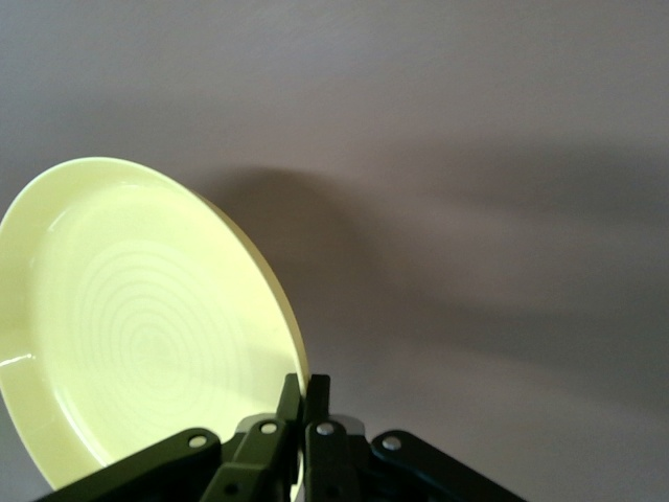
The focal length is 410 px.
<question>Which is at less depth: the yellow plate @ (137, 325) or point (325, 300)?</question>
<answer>yellow plate @ (137, 325)</answer>
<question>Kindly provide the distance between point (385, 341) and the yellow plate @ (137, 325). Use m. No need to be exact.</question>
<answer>0.15</answer>
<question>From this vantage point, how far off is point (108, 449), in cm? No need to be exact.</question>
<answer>22</answer>
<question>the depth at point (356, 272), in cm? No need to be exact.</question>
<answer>25</answer>
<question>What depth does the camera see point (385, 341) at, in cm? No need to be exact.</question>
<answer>26</answer>
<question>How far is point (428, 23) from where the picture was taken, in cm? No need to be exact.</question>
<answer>19</answer>
